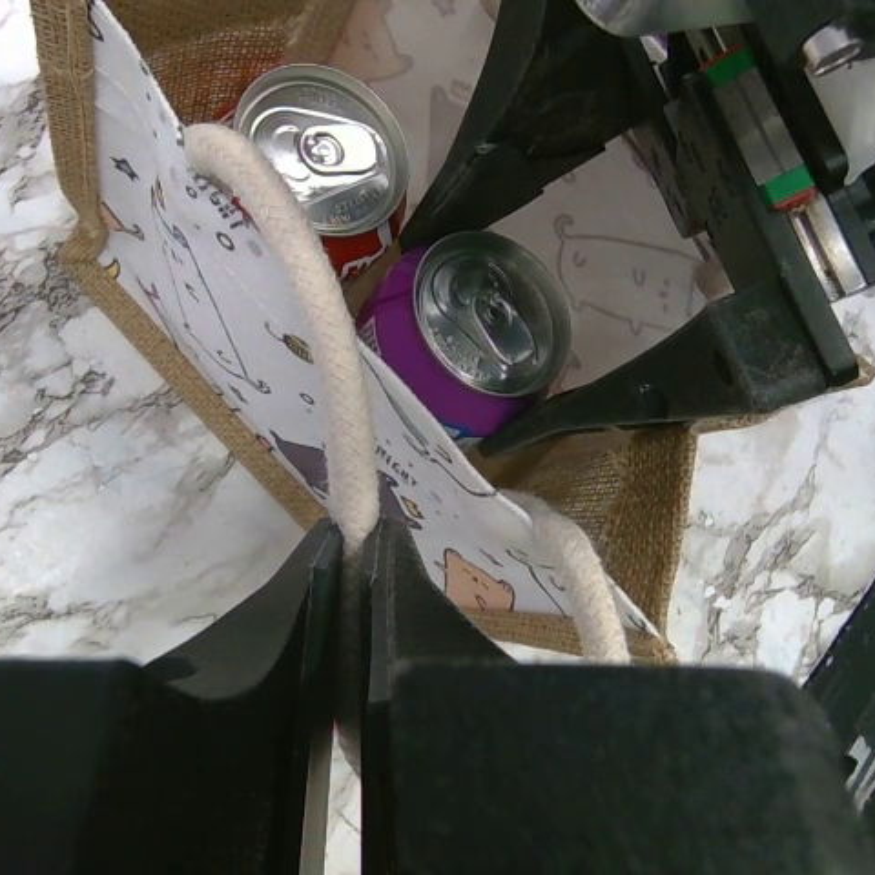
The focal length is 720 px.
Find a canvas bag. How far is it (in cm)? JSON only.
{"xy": [201, 53], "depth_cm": 18.8}
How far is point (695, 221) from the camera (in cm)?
18.9
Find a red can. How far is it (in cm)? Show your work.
Pixel: (332, 137)
Edges: (277, 69), (395, 238)
Apparent size = √((395 - 277)² + (238 - 69)²) = 206 px
Actual size ≈ 5.9 cm
Depth = focal length × actual size / apparent size = 720 × 5.9 / 206 = 20.6 cm
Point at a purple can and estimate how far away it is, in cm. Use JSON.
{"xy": [465, 318], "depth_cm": 21.0}
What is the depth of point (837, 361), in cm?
11.8
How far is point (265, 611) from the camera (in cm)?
9.4
